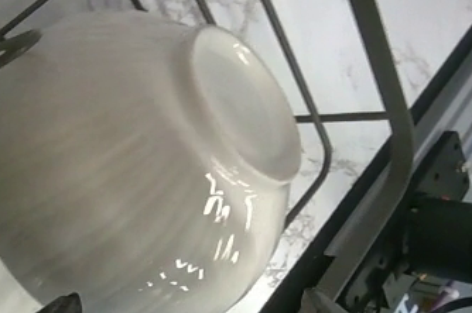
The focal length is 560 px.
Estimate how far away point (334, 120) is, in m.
0.38
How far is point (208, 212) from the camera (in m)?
0.15
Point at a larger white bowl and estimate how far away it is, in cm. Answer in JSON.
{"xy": [133, 148], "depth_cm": 14.5}
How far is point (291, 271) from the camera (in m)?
0.38
